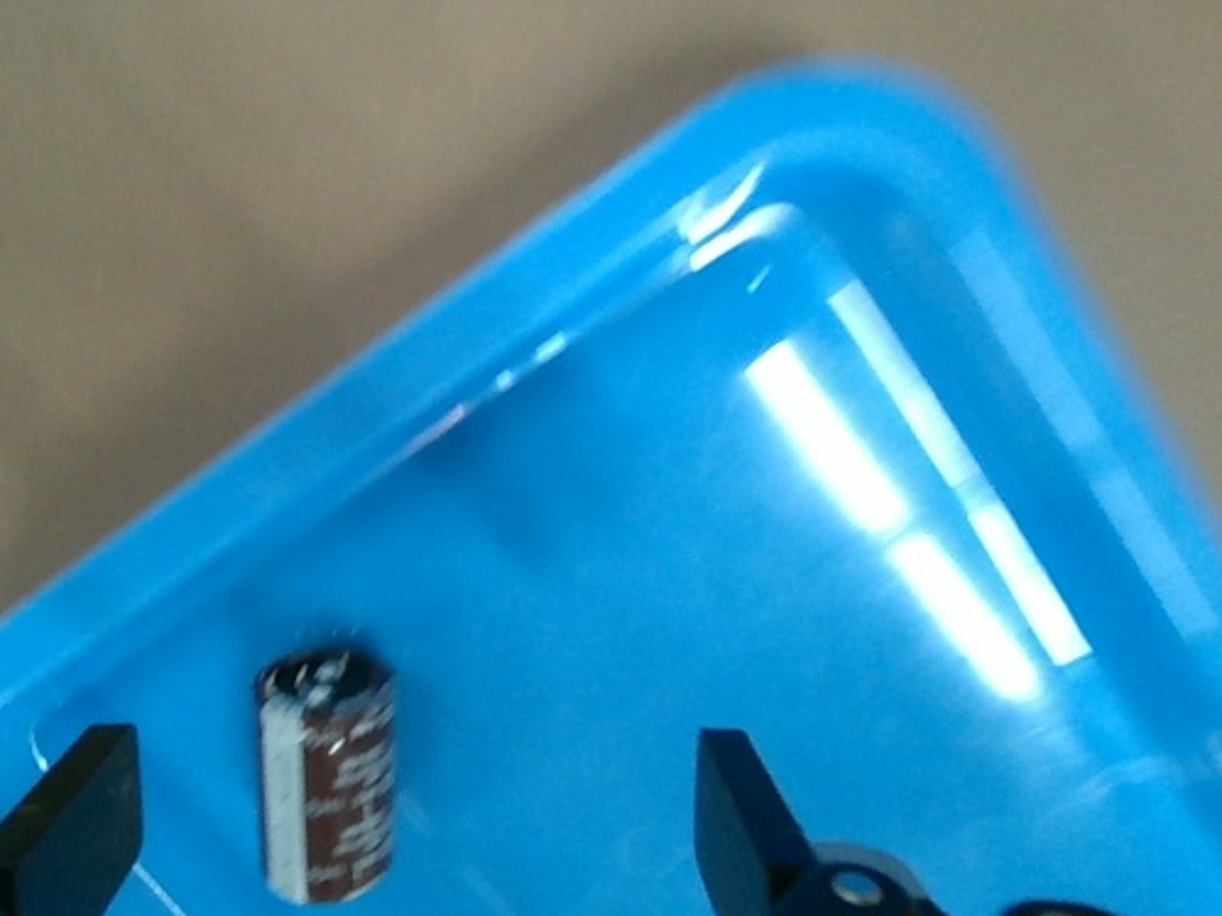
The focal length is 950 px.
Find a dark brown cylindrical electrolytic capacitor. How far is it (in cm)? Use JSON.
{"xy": [326, 704], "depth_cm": 20.2}
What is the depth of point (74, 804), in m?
0.13
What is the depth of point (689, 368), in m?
0.19
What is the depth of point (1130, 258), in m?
0.19
